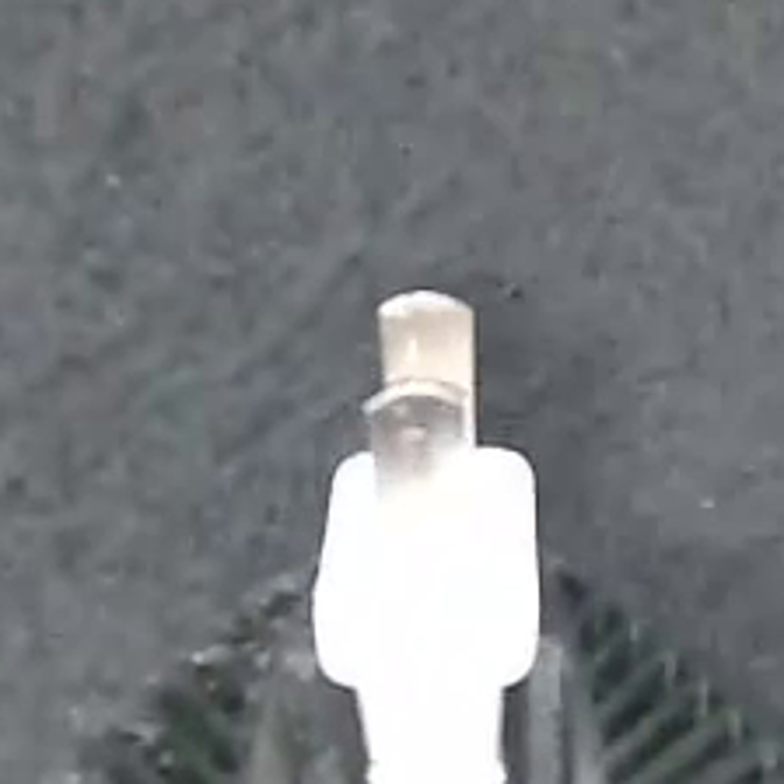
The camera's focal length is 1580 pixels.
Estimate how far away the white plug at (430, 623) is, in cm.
11.4
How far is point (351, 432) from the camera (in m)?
0.12
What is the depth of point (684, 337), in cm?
11.9
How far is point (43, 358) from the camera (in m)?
0.11
